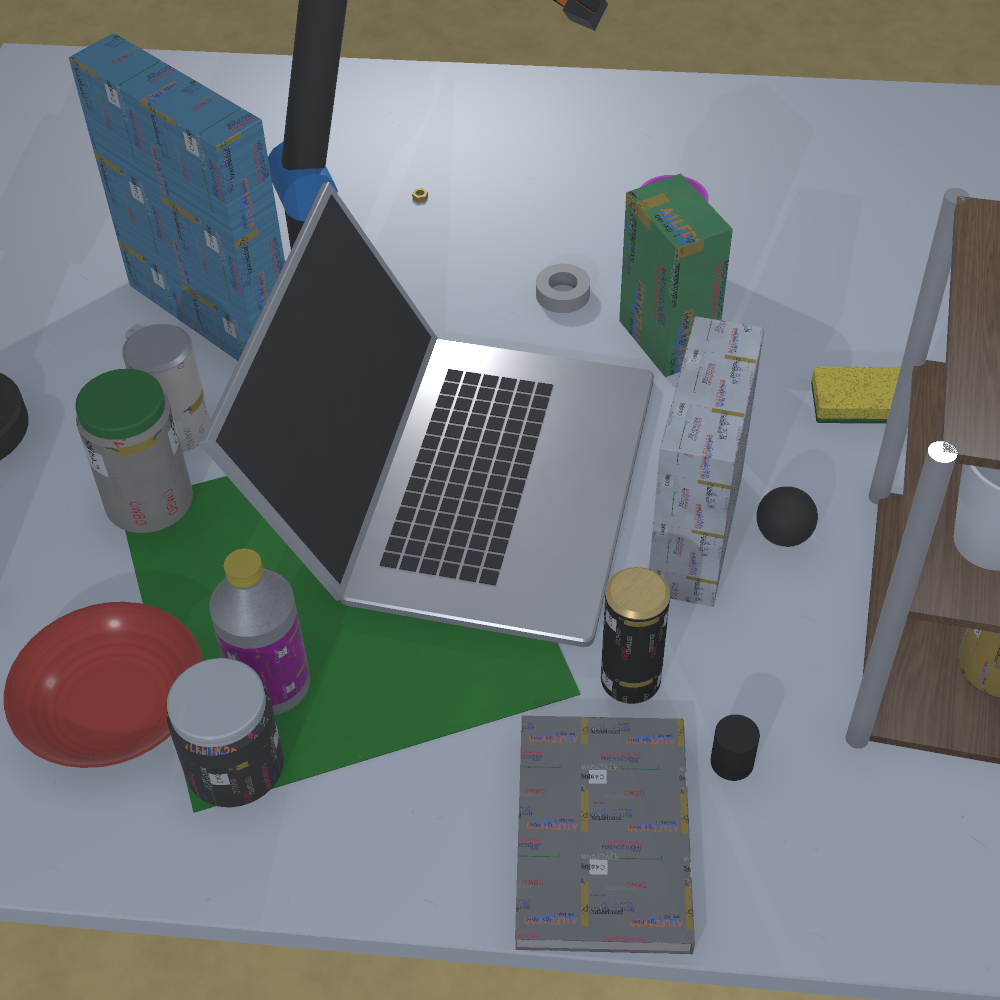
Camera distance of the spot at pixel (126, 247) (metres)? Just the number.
1.66
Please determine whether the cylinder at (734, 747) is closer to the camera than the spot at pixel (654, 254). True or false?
True.
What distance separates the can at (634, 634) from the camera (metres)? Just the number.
1.26
